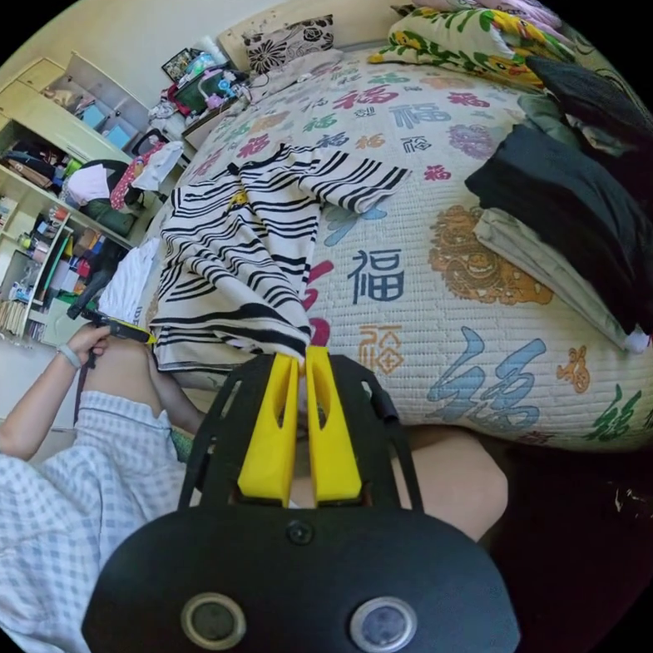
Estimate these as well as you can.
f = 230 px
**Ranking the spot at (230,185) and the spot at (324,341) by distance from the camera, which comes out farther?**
That would be the spot at (230,185).

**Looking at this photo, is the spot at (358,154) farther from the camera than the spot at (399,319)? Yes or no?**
yes

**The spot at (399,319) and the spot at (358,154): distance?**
I'd say 16.4in.

